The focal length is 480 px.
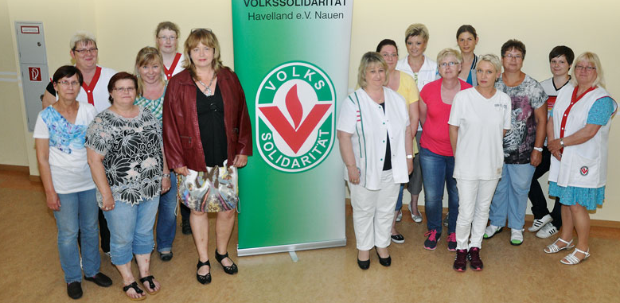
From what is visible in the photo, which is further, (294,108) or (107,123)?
(294,108)

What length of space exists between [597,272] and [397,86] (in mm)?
1968

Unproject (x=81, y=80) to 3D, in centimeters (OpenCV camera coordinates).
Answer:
(-137, -42, 287)

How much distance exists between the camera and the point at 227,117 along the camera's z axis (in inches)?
119

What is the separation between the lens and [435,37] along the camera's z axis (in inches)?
170

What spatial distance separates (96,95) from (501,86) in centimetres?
289

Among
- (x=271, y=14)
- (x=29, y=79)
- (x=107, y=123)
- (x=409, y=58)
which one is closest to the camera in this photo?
(x=107, y=123)

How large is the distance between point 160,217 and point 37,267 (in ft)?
3.02

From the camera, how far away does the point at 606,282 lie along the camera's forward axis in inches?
130

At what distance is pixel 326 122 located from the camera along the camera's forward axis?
3.47m

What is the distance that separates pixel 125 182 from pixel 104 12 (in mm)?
2905

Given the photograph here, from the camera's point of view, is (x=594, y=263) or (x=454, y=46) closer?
(x=594, y=263)

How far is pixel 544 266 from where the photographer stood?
11.6 feet

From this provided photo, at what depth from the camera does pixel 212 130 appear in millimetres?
3008

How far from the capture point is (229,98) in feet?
9.90

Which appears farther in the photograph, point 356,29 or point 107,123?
point 356,29

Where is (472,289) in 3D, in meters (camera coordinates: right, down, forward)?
(1.09, 0.92, 3.22)

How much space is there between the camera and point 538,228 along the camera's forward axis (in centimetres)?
415

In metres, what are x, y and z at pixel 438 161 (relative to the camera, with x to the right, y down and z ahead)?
(0.96, 0.08, 3.59)

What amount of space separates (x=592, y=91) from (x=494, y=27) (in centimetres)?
111

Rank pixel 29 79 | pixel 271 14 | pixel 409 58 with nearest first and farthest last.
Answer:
pixel 271 14
pixel 409 58
pixel 29 79

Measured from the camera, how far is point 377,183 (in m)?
3.22

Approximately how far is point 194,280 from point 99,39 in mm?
3035
